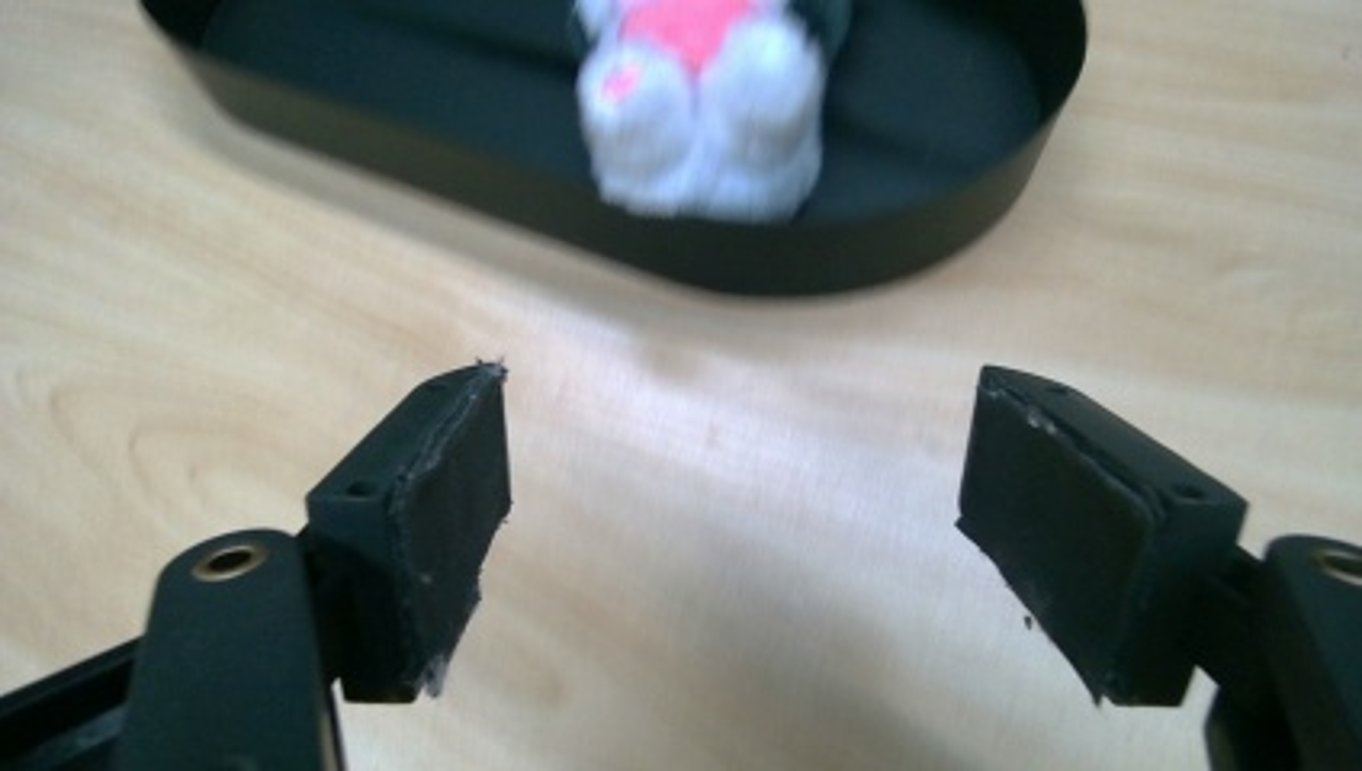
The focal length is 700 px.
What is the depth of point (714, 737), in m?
0.126
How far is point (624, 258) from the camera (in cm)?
17.8
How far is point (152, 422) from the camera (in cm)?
17.2
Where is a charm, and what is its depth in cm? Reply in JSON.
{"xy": [698, 110], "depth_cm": 14.6}
